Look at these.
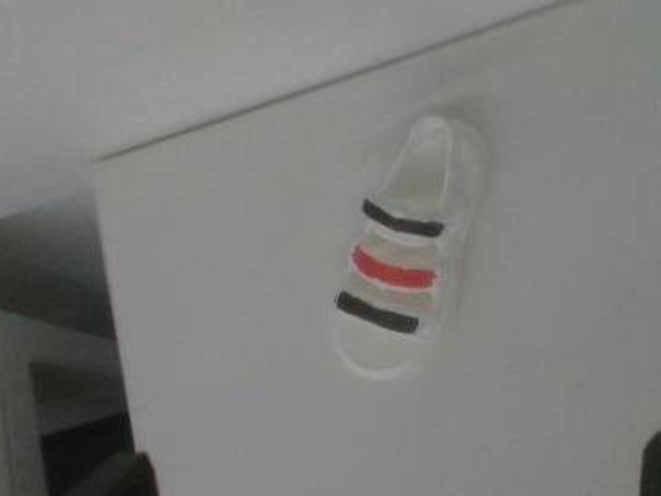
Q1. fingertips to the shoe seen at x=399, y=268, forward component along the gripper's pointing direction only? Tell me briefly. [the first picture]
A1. Approximately 243 millimetres.

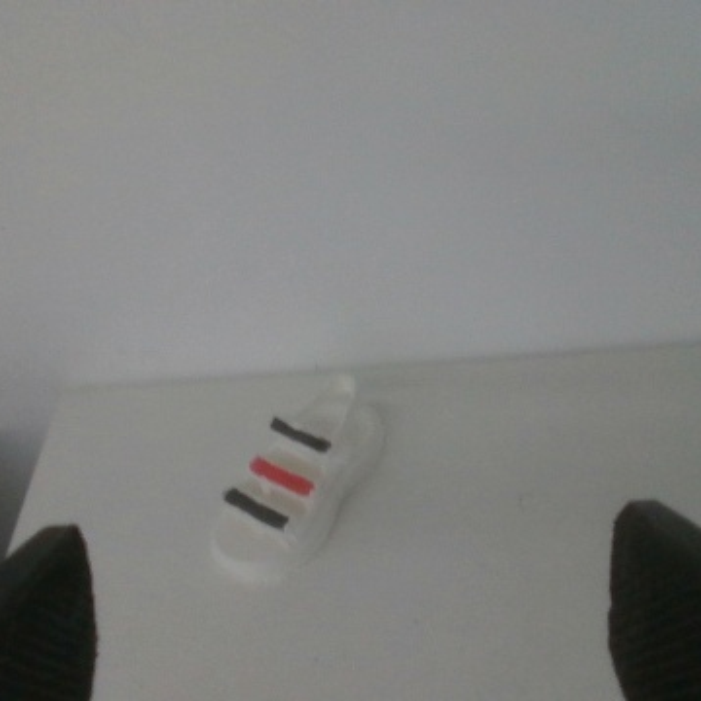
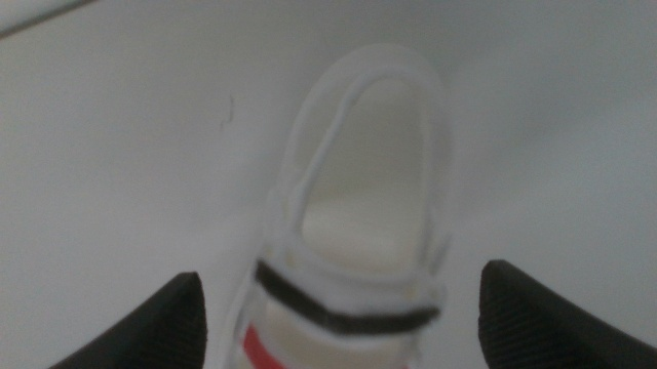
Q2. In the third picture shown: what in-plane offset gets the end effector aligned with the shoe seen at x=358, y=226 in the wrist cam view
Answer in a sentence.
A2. Move 5 millimetres right and 6 millimetres up.

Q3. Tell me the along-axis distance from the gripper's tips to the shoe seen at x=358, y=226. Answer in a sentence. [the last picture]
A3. I'd say 30 millimetres.

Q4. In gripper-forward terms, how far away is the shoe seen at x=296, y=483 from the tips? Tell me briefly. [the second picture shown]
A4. Around 308 millimetres to go.

